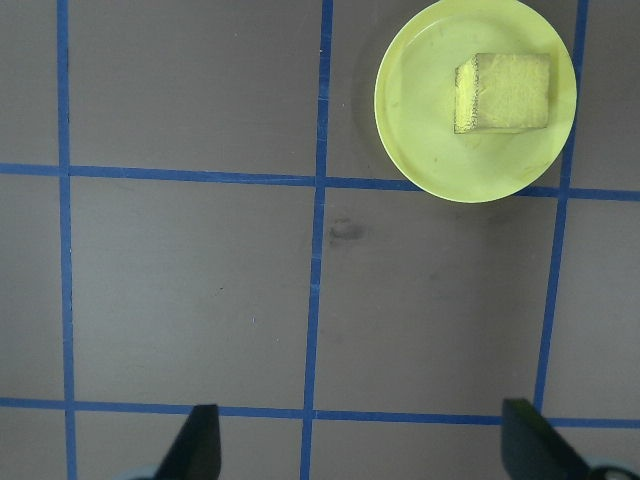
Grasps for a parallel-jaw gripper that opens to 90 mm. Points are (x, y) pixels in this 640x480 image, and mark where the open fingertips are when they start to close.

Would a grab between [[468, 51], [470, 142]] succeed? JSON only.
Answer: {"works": true}

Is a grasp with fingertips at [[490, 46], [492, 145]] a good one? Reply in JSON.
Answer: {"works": true}

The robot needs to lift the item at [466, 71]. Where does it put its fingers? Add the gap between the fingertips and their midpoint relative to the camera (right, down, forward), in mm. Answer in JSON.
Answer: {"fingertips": [[492, 145], [512, 48]], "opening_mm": 85, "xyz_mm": [159, -127, 412]}

